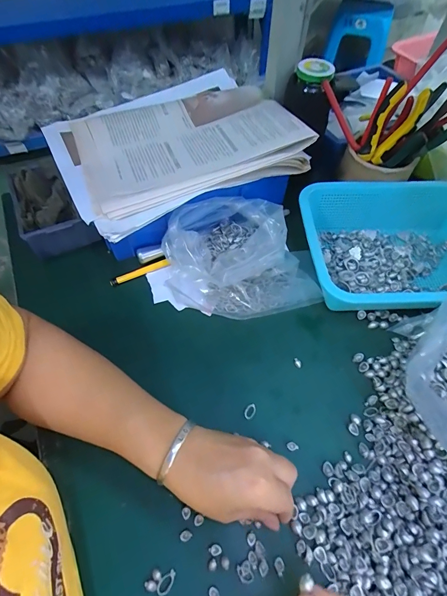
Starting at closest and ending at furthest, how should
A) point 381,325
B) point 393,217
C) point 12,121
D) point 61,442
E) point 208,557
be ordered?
point 208,557
point 61,442
point 381,325
point 393,217
point 12,121

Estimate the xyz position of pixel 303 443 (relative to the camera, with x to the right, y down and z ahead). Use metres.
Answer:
(0.083, 0.150, 0.337)

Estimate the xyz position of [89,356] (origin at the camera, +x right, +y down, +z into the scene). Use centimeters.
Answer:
(-12.8, 5.6, 31.4)

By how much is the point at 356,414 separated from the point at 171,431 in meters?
0.202

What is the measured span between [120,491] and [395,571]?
0.247 meters

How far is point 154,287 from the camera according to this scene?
0.439m

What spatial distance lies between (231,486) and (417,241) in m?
0.421

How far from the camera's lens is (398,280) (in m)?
0.444

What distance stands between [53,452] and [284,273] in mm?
329

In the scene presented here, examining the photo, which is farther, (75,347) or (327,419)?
(327,419)

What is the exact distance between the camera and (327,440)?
0.340 meters

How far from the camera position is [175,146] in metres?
0.431

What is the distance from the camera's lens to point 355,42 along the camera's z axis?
1.536 metres

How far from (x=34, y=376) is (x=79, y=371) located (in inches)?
1.38

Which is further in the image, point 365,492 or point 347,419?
point 347,419

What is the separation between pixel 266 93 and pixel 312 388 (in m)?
0.403

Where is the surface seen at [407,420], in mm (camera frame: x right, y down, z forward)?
(189, 126, 338)

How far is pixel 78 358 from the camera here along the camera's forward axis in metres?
0.305

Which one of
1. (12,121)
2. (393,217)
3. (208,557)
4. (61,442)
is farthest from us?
(12,121)

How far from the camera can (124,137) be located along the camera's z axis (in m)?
0.443

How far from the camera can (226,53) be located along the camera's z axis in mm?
1547

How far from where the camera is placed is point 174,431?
0.910ft

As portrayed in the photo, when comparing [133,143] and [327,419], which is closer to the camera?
[327,419]
